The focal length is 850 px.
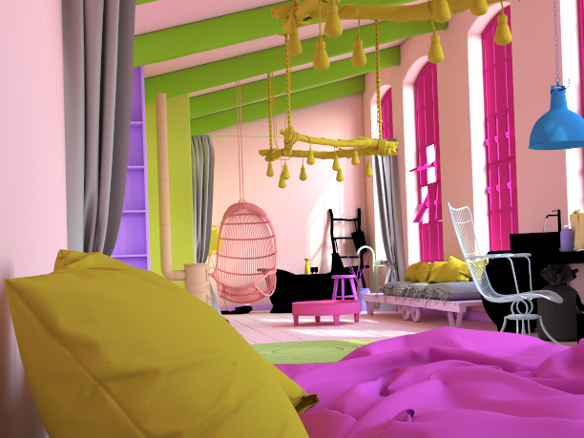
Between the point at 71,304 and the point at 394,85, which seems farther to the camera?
the point at 394,85

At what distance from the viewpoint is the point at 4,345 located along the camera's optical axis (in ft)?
6.86

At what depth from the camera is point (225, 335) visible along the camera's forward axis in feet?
5.34

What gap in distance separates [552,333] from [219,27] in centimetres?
437

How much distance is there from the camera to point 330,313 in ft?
33.9

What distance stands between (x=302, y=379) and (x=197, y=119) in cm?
1230

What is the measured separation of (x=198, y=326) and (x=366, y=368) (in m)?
1.31

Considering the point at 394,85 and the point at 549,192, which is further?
the point at 394,85

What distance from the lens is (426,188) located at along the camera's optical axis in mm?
13084

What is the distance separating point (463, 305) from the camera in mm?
8847

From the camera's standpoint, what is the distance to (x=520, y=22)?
912 centimetres

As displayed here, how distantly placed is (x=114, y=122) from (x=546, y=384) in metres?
3.01

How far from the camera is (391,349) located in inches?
122

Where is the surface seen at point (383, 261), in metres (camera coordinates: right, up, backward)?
(1.53, -0.72, -14.15)

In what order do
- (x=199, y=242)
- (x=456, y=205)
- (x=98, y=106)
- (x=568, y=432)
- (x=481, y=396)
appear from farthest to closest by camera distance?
(x=199, y=242) → (x=456, y=205) → (x=98, y=106) → (x=481, y=396) → (x=568, y=432)

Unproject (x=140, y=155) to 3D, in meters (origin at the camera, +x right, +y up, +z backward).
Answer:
(-1.64, 0.69, -9.36)

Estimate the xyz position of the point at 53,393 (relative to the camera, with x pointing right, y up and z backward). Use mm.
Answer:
(-381, -280, -1369)

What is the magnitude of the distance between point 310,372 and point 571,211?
20.3 ft

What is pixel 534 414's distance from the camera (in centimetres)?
198

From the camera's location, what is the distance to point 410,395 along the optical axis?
7.35 ft

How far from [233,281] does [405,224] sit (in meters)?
3.35

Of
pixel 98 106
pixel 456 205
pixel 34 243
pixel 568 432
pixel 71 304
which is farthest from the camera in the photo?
pixel 456 205

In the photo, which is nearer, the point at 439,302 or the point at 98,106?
the point at 98,106
